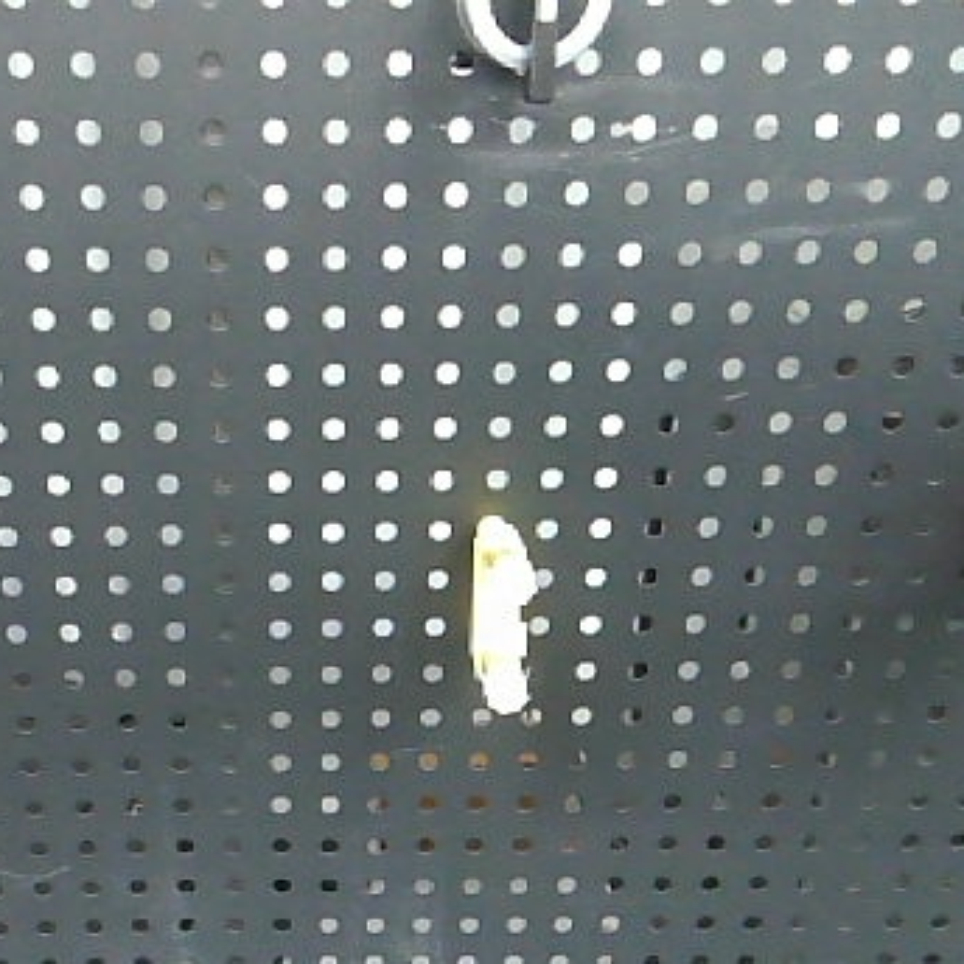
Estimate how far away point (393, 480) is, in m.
0.40
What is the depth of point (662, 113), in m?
0.36
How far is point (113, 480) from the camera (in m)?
0.39
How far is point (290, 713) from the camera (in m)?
0.43
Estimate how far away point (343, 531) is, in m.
0.41
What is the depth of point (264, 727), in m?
0.43
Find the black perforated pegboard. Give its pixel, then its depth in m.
(46, 640), 0.416 m
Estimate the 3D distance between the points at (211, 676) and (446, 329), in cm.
12.6
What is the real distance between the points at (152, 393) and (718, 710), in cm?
20.0
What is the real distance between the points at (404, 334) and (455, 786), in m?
0.14
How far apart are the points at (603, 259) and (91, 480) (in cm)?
15.4
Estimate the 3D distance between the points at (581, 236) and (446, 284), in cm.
3.7
